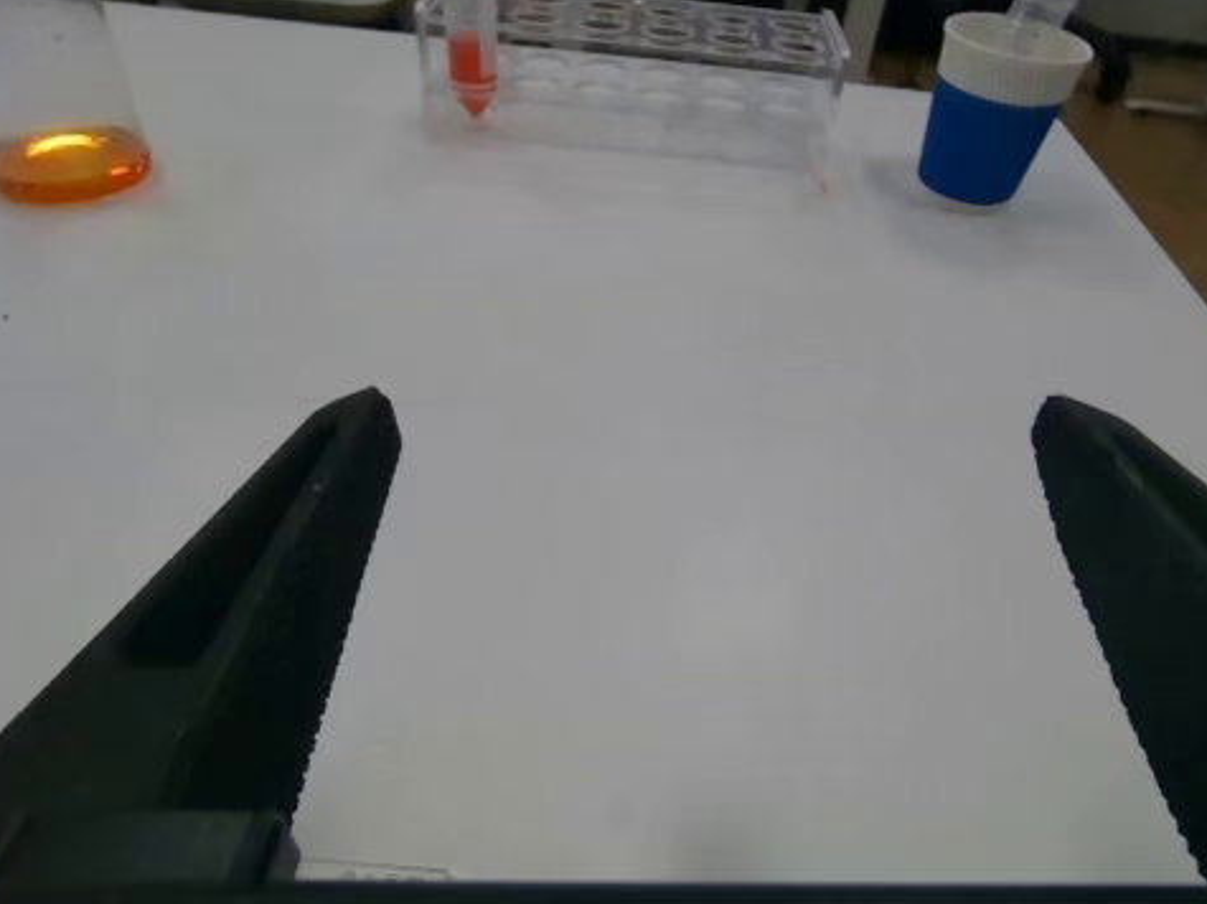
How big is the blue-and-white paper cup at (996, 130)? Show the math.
Physical span: about 8.5 cm
Endpoints: (980, 203), (1016, 50)
Apparent span = sqrt((1016 - 980)^2 + (203 - 50)^2) = 157 px
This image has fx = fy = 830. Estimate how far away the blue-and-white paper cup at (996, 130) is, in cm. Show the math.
Distance = focal length * physical span / apparent span = 830 * 8.5 / 157 = 44.9 cm
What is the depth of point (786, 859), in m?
0.21
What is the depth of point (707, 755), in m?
0.23
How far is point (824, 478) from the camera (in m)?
0.32
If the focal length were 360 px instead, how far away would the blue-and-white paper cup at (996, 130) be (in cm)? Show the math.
Distance = focal length * physical span / apparent span = 360 * 8.5 / 157 = 19.5 cm
